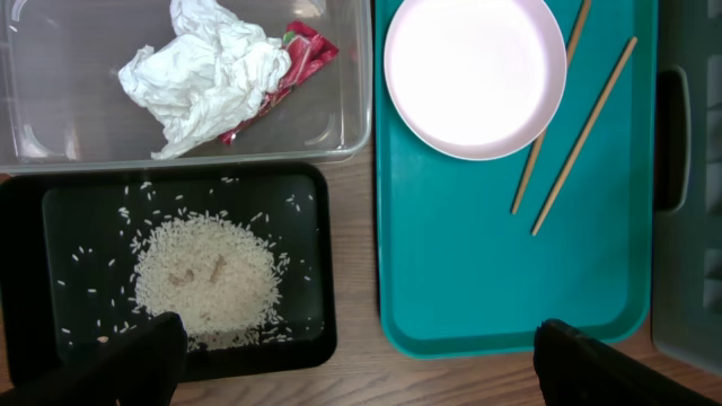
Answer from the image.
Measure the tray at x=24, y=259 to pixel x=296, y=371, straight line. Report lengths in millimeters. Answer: 264 millimeters
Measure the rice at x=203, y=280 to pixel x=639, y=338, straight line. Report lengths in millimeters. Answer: 485 millimeters
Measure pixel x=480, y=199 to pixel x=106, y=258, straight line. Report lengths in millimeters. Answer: 369 millimeters
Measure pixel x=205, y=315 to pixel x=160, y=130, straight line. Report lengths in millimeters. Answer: 181 millimeters
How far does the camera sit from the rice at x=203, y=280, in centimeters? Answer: 35.1 centimeters
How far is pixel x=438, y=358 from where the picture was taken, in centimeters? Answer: 37.4 centimeters
